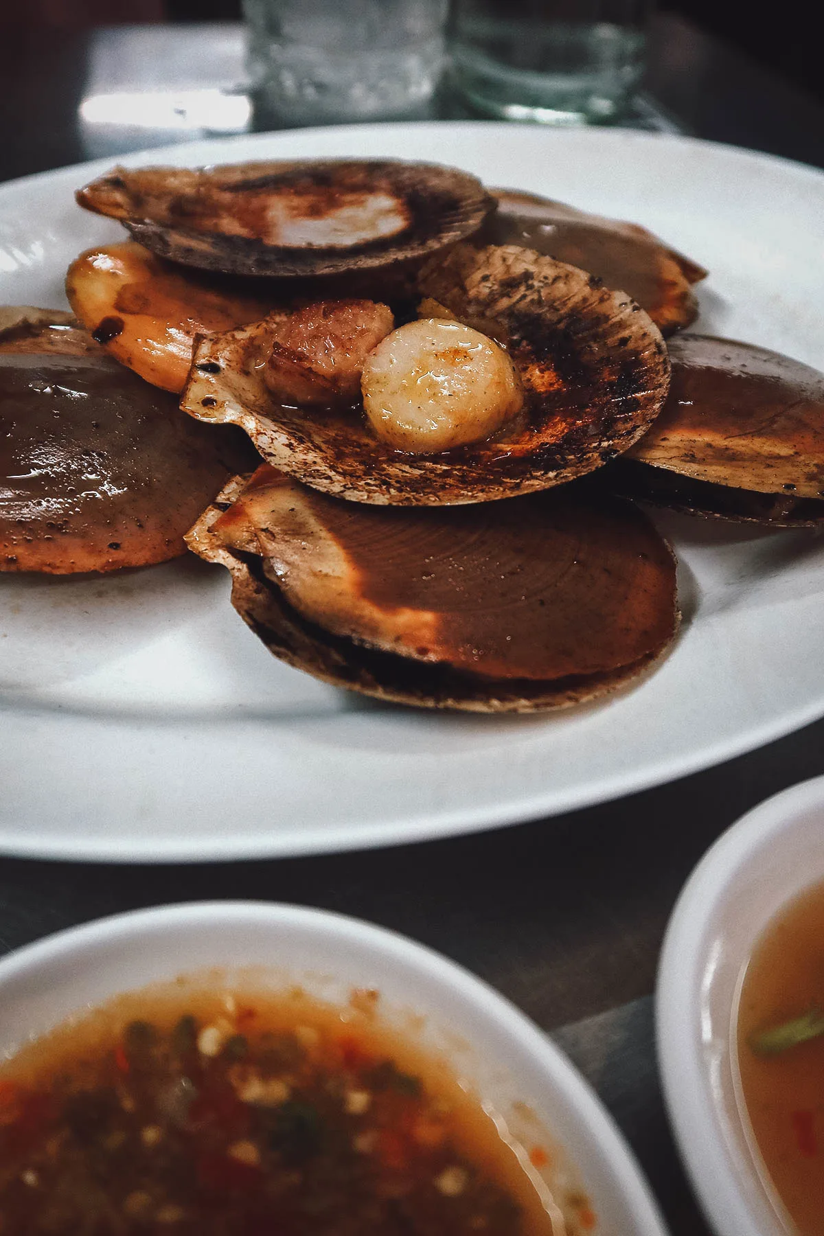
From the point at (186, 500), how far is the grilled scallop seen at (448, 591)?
Around 2.5 inches
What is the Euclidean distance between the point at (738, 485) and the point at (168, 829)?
Around 4.9 inches
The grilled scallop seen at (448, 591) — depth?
Around 9.5 inches
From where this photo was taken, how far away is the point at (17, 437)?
Around 10.6 inches
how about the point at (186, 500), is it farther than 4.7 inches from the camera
Yep
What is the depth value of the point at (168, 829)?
Around 8.6 inches
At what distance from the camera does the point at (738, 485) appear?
Around 10.4 inches
